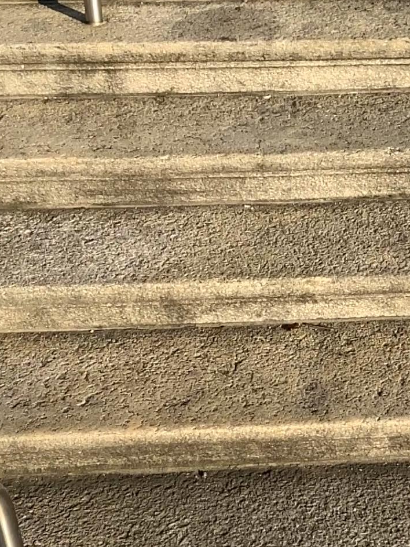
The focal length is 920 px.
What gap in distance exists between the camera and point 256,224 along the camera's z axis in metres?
2.10

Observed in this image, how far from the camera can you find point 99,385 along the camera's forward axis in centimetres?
185

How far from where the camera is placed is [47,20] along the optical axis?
243cm

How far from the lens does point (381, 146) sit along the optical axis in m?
2.16

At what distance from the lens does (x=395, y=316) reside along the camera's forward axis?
1.96m

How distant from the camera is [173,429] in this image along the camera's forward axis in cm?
175

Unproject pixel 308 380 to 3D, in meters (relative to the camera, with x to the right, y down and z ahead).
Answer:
(0.21, 0.22, 1.83)

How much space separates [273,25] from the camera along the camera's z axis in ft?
7.97

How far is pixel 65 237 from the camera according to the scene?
2.08 m

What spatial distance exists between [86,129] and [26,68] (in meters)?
0.27

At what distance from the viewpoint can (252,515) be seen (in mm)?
1705

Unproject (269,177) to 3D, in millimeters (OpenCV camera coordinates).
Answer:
(149, -220, 2146)

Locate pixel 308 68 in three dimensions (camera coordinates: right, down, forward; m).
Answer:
(0.25, -0.50, 2.29)
